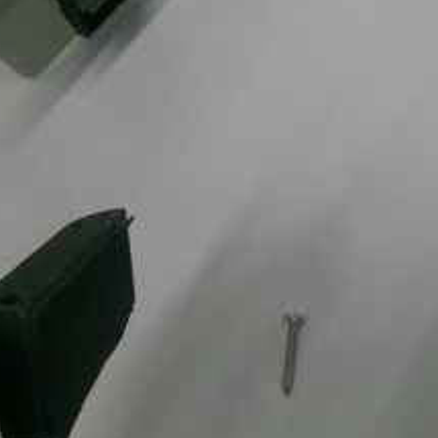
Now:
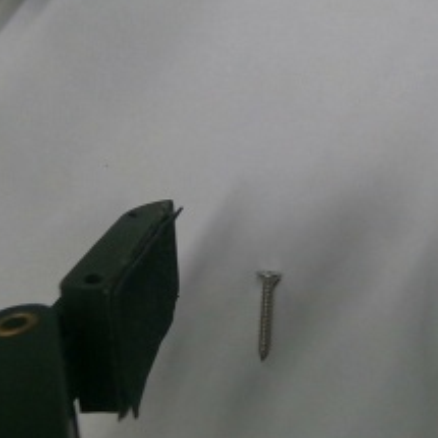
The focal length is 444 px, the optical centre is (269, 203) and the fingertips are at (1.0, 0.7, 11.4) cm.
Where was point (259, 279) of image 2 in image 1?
[286, 321]
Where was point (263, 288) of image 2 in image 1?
[289, 330]
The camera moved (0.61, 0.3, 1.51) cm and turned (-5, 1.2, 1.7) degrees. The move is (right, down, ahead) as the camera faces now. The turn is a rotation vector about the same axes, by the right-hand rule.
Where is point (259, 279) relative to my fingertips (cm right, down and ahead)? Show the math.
In image 1: (286, 321)
Lens distortion: small
With the camera's turn undone = (286, 321) rotated by (5, -1.2, -1.7) degrees = (279, 280)
Parallax in x = 279 − 259 = 20 px
Pixels from centre = 279 − 269 = 10 px
Depth = (focal length × move right − pixels from centre × move ahead) / parallax = (444 × 0.61 − 10 × 1.51) / 20 = (270.84 − 15.1) / 20 = 255.74 / 20 = 12.8 cm
Right of the camera = (x − centre x) × depth / focal length = (259 − 269) × 12.8 / 444 = -0.3 cm
Down from the camera = (y − centre y) × depth / focal length = (279 − 203) × 12.8 / 444 = 2.2 cm
Offset = (right, down, depth) − fingertips = (-0.3, 2.2, 12.8) − (1.0, 0.7, 11.4) = (-1.3, 1.5, 1.4) cm
Between the fingers? no
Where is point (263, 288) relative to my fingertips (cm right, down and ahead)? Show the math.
In image 1: (289, 330)
Lens distortion: small
With the camera's turn undone = (289, 330) rotated by (5, -1.2, -1.7) degrees = (282, 288)
Parallax in x = 282 − 263 = 19 px
Pixels from centre = 282 − 269 = 13 px
Depth = (focal length × move right − pixels from centre × move ahead) / parallax = (444 × 0.61 − 13 × 1.51) / 19 = (270.84 − 19.63) / 19 = 251.21 / 19 = 13.2 cm
Right of the camera = (x − centre x) × depth / focal length = (263 − 269) × 13.2 / 444 = -0.2 cm
Down from the camera = (y − centre y) × depth / focal length = (288 − 203) × 13.2 / 444 = 2.5 cm
Offset = (right, down, depth) − fingertips = (-0.2, 2.5, 13.2) − (1.0, 0.7, 11.4) = (-1.2, 1.8, 1.8) cm
Between the fingers? no
